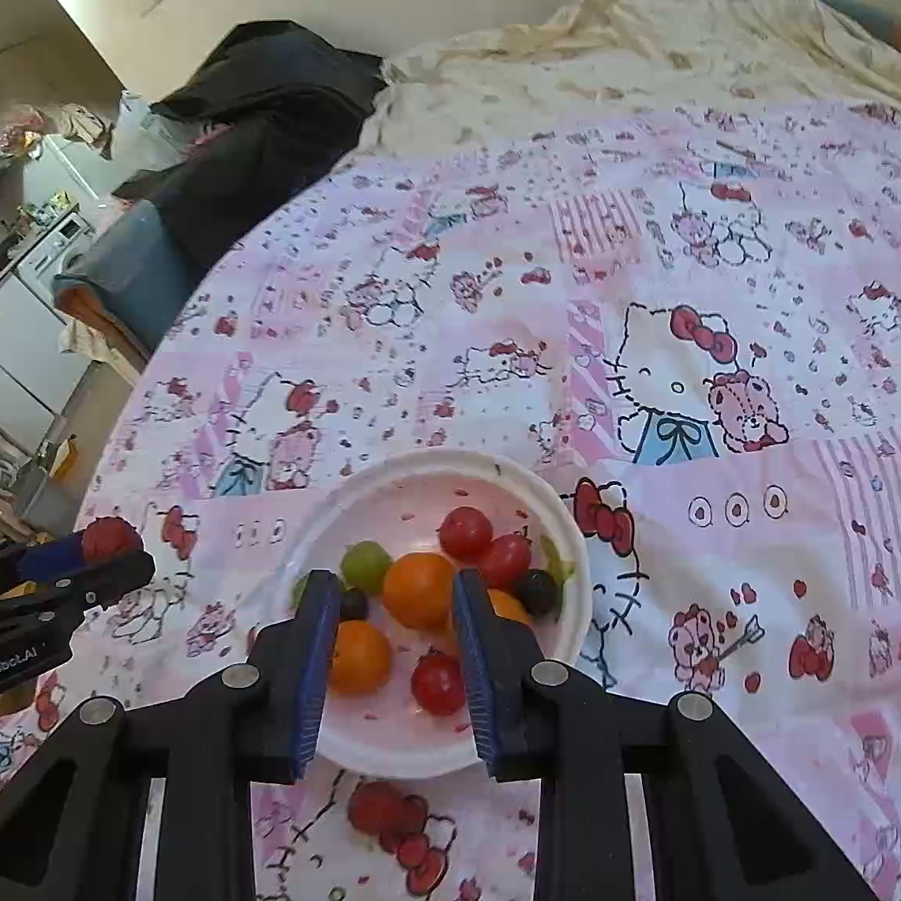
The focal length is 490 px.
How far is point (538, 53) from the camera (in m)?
0.854
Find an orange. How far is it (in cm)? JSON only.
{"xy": [421, 578], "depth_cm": 25.0}
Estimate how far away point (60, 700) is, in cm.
30.2
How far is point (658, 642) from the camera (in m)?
0.205
